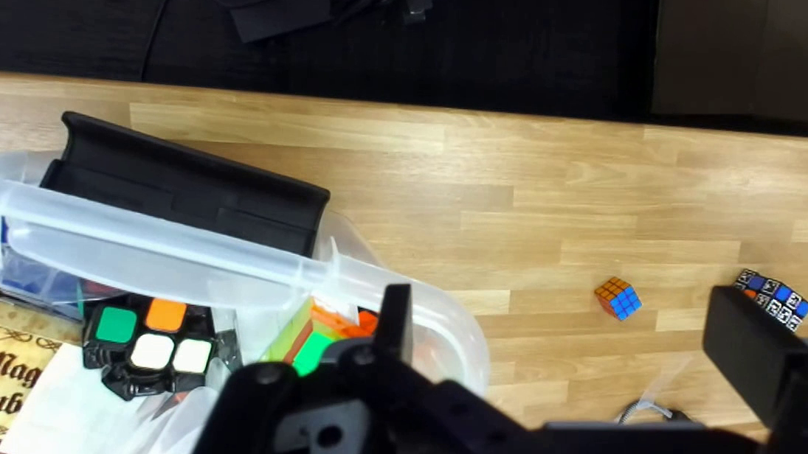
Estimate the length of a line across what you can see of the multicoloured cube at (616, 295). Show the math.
True span ≈ 4.3 cm
Opposite edges: (606, 281), (630, 314)
Span in the image = √((630 - 606)² + (314 - 281)²) = 41 px
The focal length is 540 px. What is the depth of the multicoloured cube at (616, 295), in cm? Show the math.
Depth = focal length × true span / span in the image = 540 × 4.3 / 41 = 56.6 cm
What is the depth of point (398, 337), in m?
0.126
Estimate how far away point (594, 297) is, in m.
0.594
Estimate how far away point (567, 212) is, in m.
0.561
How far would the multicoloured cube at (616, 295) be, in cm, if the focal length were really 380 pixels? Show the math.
Depth = focal length × true span / span in the image = 380 × 4.3 / 41 = 39.9 cm
